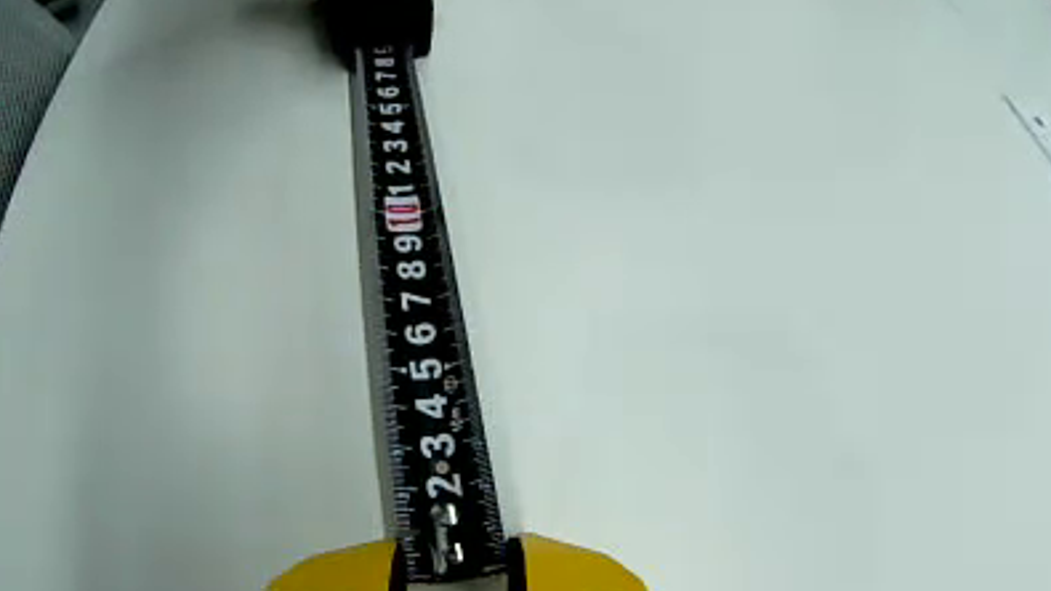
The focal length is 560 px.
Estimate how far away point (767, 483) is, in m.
0.13
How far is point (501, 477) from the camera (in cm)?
13.4
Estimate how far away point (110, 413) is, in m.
0.14
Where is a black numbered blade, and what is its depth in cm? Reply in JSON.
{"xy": [448, 528], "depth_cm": 11.6}
